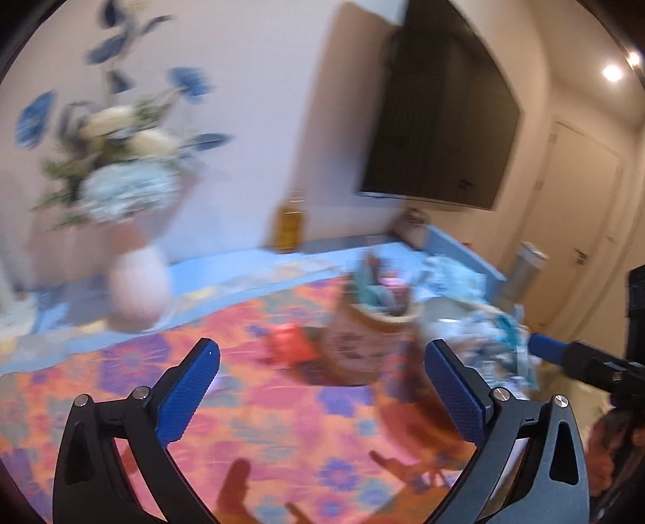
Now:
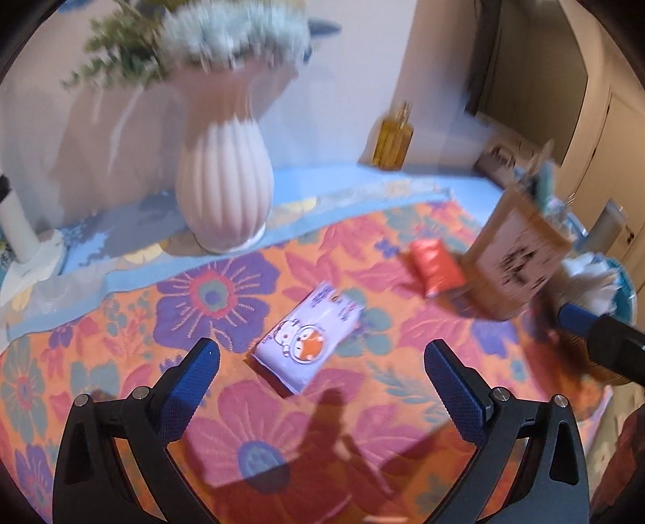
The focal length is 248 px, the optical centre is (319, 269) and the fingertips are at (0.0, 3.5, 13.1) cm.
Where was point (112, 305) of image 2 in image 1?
[73, 361]
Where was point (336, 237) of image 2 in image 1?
[218, 322]
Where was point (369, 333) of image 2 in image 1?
[226, 393]
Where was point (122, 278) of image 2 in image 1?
[80, 344]
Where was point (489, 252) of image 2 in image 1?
[328, 335]
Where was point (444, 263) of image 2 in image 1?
[298, 342]
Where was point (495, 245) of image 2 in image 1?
[330, 331]
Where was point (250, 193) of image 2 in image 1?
[152, 294]
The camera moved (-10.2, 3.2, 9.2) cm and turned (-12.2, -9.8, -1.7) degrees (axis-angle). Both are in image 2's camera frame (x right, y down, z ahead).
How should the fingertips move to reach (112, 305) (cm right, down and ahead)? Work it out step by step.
Same point in image 1: (73, 361)
Lens distortion: too large to triangulate
Depth ~ 15.1 cm
Right of the camera ~ -17.3 cm
Down from the camera ~ 3.0 cm
Offset = (right, down, depth) - fingertips = (-17.3, 3.0, 15.1) - (0.0, 3.5, 13.1) = (-17.3, -0.5, 2.0) cm
Is that point where the fingertips would close? no
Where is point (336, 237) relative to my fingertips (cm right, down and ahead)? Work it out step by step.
Same point in image 1: (218, 322)
Lens distortion: too large to triangulate
Depth ~ 25.2 cm
Right of the camera = (x - centre x) * depth / focal length = (336 - 319) * 25.2 / 248 = 1.7 cm
Down from the camera = (y - centre y) * depth / focal length = (237 - 269) * 25.2 / 248 = -3.3 cm
Offset = (right, down, depth) - fingertips = (1.7, -3.3, 25.2) - (0.0, 3.5, 13.1) = (1.7, -6.8, 12.1) cm
Is that point where the fingertips would close? no
